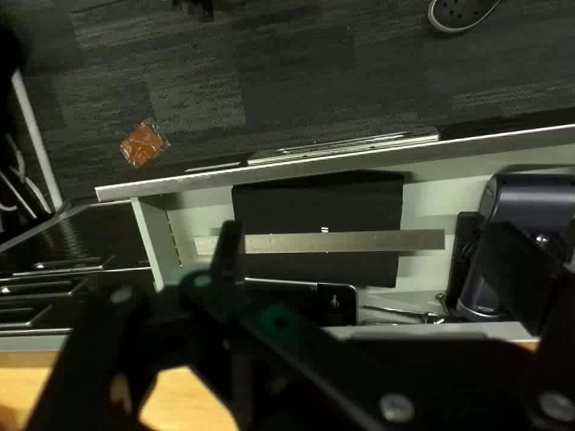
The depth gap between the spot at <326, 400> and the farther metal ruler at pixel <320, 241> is 0.482 m.
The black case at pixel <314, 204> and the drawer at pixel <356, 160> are 0.076 m apart.
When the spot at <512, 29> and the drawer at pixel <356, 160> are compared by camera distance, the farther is the spot at <512, 29>.
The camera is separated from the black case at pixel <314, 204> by 0.536 m.
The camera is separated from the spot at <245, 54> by 1.403 m.
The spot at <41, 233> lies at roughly 1.286 m from the camera.
